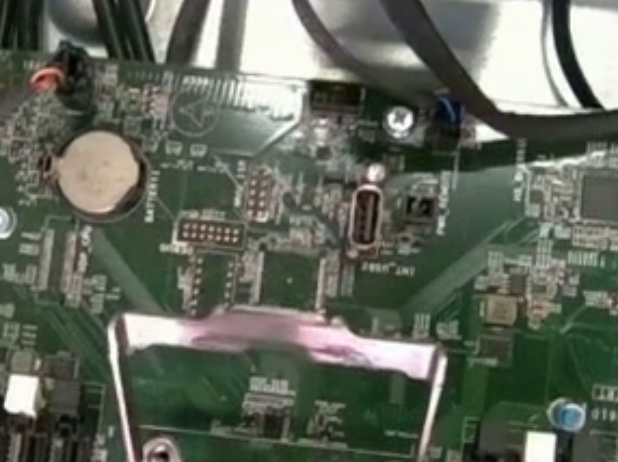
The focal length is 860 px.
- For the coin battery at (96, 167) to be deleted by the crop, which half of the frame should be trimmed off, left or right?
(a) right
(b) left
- b
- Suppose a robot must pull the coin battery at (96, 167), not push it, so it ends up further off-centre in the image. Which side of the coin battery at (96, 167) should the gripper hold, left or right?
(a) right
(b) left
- b
